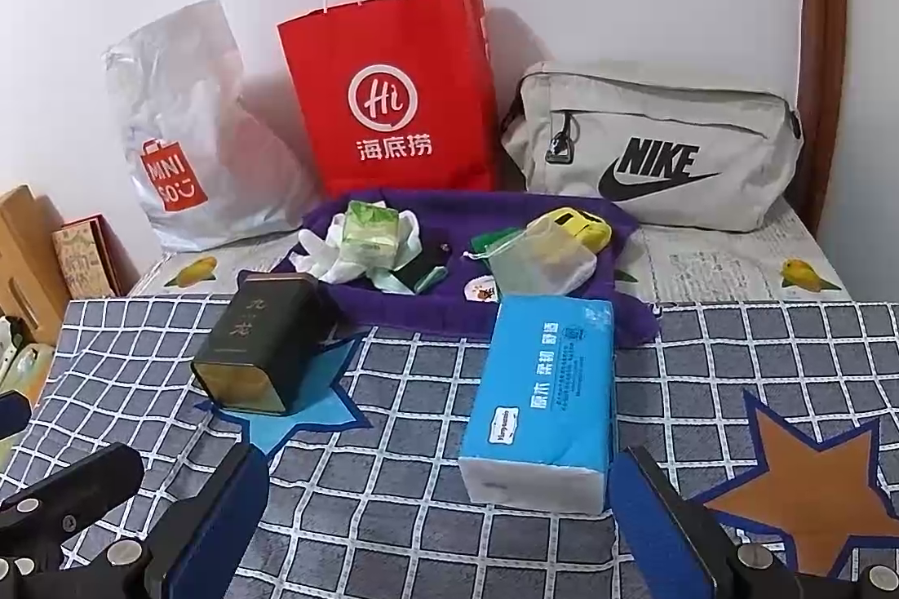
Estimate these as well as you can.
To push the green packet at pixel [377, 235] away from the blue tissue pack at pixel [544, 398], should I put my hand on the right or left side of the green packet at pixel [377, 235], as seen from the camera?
right
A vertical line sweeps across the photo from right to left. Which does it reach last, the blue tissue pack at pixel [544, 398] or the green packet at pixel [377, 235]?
the green packet
